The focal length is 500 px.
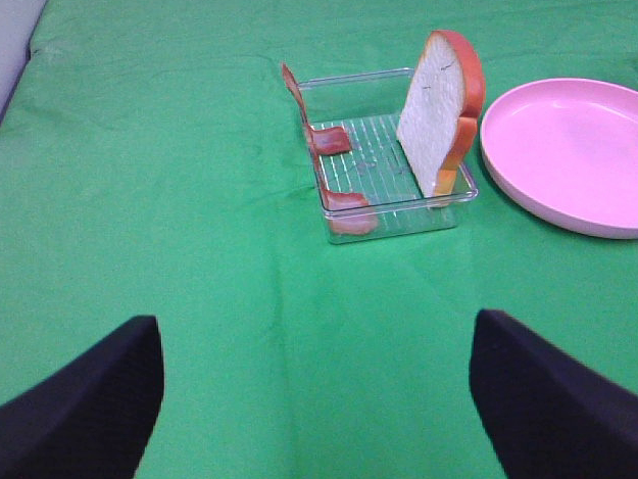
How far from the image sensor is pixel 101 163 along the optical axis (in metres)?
0.523

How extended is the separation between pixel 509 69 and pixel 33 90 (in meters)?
0.580

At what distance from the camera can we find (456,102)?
39.9 centimetres

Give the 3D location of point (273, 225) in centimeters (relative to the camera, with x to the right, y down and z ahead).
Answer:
(-4.3, -1.3, 46.7)

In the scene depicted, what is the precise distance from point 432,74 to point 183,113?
0.290 m

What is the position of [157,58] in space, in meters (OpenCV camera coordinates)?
(-0.209, -0.235, 0.646)

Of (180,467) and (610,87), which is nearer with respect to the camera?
(180,467)

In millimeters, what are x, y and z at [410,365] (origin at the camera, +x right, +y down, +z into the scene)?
(68, 93, 381)

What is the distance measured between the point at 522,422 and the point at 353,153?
44.3 centimetres

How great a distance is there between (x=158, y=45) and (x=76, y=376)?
0.665 meters

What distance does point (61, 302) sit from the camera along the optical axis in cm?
42.0

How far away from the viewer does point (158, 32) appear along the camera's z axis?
0.686 meters

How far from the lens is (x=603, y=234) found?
1.433ft

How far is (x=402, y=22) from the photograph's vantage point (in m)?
0.690

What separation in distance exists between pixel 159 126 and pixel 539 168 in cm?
40.4

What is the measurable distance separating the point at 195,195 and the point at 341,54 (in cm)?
29.0

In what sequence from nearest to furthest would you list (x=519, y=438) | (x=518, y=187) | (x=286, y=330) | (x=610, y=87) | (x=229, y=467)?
(x=519, y=438) → (x=229, y=467) → (x=286, y=330) → (x=518, y=187) → (x=610, y=87)

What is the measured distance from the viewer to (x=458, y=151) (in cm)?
42.5

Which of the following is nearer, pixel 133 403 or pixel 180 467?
pixel 133 403

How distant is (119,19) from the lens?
2.332ft

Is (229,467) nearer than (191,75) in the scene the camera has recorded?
Yes

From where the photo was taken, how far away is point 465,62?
0.387 metres

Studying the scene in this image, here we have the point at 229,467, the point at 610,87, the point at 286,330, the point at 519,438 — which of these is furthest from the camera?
the point at 610,87
